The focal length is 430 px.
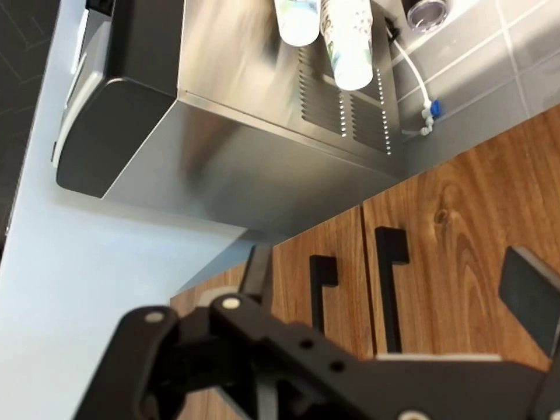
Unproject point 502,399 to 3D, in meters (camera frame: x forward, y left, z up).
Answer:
(0.081, -0.044, -0.037)

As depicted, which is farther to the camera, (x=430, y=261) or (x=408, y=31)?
(x=408, y=31)

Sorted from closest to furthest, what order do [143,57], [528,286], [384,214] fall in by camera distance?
[528,286] → [384,214] → [143,57]

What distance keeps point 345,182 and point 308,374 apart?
0.726 metres

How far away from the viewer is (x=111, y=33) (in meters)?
0.565

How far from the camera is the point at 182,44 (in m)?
0.598

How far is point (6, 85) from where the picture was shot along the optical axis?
8.030 feet

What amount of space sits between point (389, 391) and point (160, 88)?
0.538m

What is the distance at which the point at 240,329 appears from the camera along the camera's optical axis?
10.4 centimetres

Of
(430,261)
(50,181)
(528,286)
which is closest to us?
(528,286)

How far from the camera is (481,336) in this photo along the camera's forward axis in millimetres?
328

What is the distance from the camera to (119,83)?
0.535m

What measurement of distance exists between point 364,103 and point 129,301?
2.031 feet

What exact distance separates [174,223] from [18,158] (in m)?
2.683

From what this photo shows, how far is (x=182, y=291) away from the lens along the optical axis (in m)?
0.965

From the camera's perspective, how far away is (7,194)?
361.9 cm

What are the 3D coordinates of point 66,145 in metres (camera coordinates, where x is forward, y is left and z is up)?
(0.665, 0.320, 0.097)

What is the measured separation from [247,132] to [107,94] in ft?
0.618

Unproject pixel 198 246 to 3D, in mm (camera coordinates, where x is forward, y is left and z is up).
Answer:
(1022, 192, -86)

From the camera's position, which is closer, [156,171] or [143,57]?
[143,57]

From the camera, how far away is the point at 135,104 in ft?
1.868

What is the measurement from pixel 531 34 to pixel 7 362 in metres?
1.062

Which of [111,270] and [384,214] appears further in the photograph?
[111,270]
